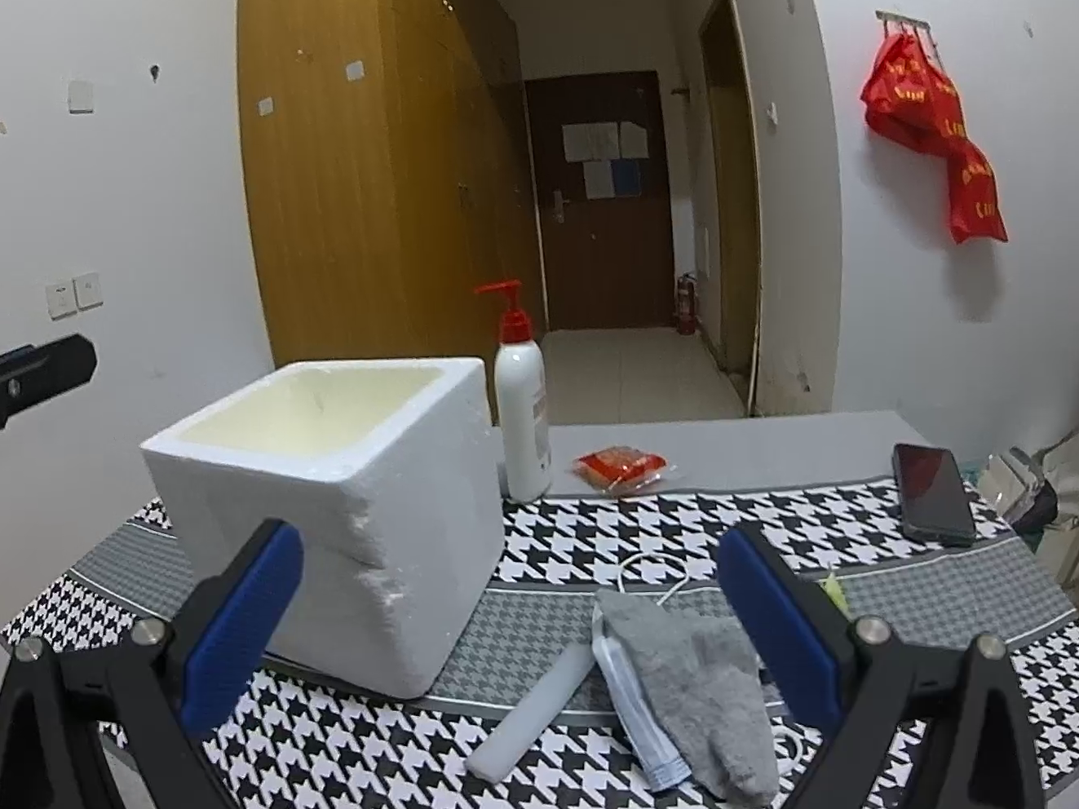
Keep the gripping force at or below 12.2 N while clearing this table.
Prompt: How much is the distance from the white foam tube at (537, 714) to the light blue face mask at (630, 706)? Give it in metres.
Response: roughly 0.056m

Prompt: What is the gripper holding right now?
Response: Nothing

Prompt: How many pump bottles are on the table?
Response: Just one

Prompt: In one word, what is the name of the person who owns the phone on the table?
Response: Unknown

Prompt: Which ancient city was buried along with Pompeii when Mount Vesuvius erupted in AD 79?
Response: Herculaneum was also buried by that eruption.

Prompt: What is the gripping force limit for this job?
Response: The gripping force limit is 12.2 N.

